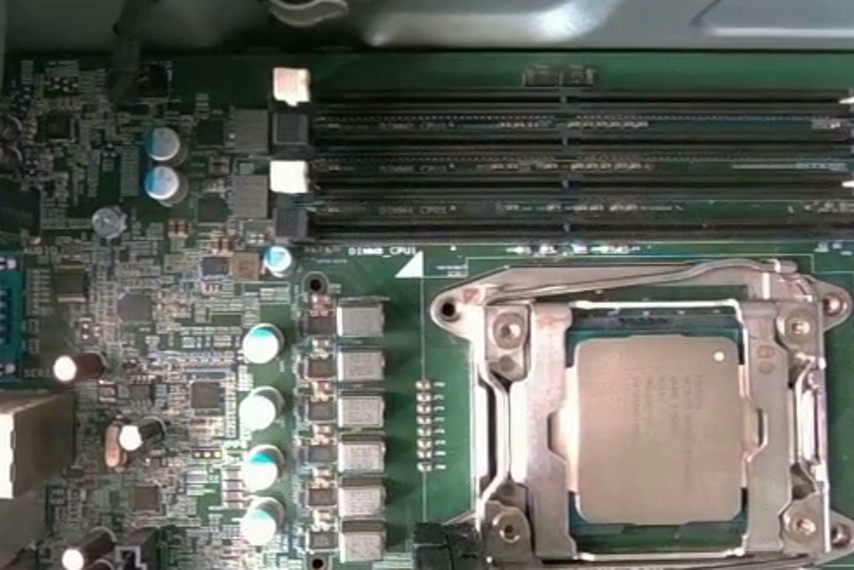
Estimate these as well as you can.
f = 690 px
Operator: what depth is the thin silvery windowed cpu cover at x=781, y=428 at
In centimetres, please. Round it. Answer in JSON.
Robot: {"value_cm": 16}
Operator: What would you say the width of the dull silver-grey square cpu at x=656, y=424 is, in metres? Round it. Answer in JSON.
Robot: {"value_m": 0.04}
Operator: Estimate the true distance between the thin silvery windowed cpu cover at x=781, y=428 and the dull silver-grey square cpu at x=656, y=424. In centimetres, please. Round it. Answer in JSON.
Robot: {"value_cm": 3}
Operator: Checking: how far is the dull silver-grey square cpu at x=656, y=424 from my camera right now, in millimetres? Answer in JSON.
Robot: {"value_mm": 158}
